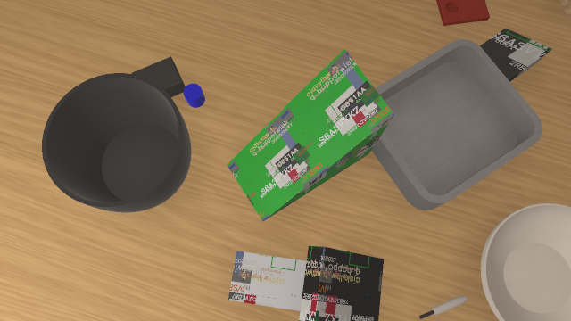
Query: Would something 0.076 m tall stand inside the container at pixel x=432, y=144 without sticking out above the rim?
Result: no
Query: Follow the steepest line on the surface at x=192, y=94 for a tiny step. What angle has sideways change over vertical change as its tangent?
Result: 90 deg
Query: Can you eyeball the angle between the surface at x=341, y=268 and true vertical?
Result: 57 deg
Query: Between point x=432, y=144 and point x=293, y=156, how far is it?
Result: 0.182 m
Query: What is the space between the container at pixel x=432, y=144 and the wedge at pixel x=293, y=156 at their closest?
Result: 0.005 m
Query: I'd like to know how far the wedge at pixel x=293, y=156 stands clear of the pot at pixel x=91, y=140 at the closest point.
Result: 0.046 m
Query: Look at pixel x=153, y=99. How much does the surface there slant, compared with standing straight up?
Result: 5 deg
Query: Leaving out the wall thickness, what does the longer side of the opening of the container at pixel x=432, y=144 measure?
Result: 0.155 m
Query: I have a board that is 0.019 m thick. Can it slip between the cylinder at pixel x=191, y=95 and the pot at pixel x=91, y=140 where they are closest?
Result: yes
